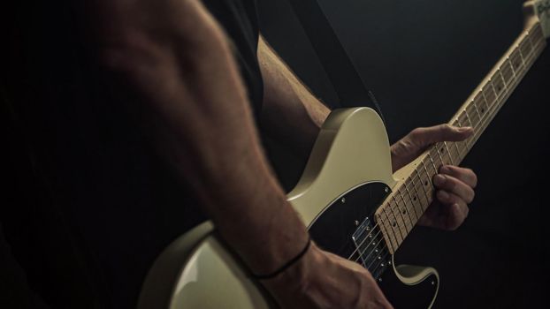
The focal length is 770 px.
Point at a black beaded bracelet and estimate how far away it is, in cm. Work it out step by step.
Position in the image: (286, 264)
Endpoints: (257, 279), (310, 244)
Size in pixels = sqrt((310 - 257)^2 + (279 - 244)^2) = 64 px
Actual size ≈ 6.3 cm
Distance = focal length * actual size / size in pixels = 770 * 6.3 / 64 = 75.8 cm
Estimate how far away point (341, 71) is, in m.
1.038
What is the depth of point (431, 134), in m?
1.051
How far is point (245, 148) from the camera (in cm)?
73.3
